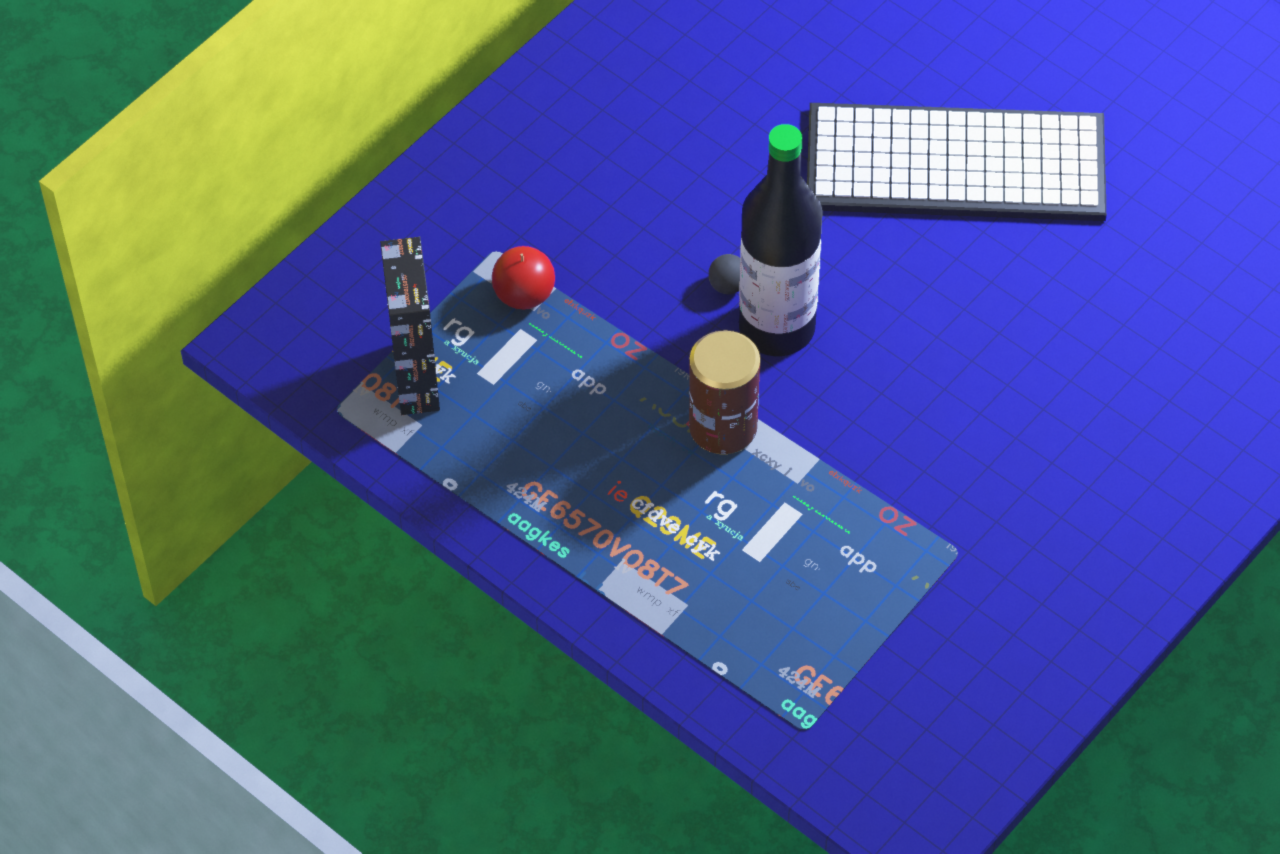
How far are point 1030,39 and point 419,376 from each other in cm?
77.5

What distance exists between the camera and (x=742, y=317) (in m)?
3.415

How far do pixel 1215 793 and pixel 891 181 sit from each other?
83.9 cm

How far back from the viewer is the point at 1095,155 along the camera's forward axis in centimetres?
354.1

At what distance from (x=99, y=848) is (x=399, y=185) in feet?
2.387

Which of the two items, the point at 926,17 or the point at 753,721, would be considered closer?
the point at 753,721

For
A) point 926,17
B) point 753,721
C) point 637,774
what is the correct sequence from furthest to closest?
point 637,774 → point 926,17 → point 753,721

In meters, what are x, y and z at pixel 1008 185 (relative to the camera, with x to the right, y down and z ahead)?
(0.371, -0.243, 3.521)

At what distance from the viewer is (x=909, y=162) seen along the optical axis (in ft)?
11.619

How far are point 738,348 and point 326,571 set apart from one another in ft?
3.021

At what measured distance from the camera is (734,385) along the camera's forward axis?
3.266 metres

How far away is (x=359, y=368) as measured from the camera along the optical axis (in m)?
3.427

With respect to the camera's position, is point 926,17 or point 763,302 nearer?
point 763,302

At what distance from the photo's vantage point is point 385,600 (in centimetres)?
402.7

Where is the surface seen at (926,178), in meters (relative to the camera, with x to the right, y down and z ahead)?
(0.289, -0.251, 3.527)

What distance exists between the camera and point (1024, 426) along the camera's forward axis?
338.4 cm

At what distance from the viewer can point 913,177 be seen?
3527mm

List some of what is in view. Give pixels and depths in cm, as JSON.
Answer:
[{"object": "ball", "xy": [725, 274], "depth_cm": 344.1}, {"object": "box", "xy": [410, 325], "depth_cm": 326.9}]
